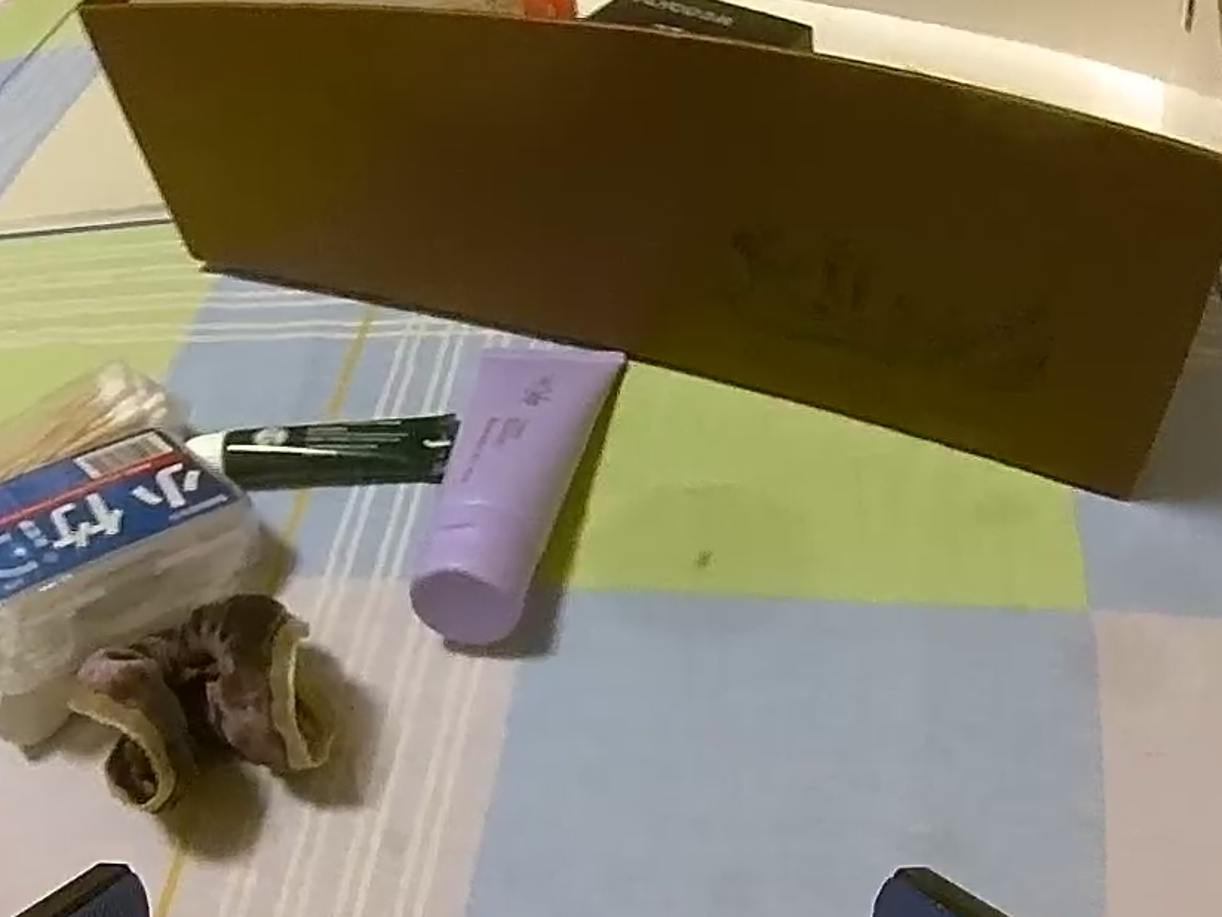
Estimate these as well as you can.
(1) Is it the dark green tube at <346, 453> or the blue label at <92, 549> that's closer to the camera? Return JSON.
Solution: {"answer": "blue label"}
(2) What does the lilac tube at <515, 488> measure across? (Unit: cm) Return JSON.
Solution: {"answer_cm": 3.2}
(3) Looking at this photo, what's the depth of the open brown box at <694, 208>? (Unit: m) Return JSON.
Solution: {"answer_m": 0.271}
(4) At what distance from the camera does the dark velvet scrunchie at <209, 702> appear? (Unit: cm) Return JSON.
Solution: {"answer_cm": 26.1}
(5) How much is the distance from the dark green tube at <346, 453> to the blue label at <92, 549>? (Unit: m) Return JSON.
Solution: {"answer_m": 0.084}
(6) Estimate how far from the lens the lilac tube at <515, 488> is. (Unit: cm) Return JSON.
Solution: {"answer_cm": 28.4}
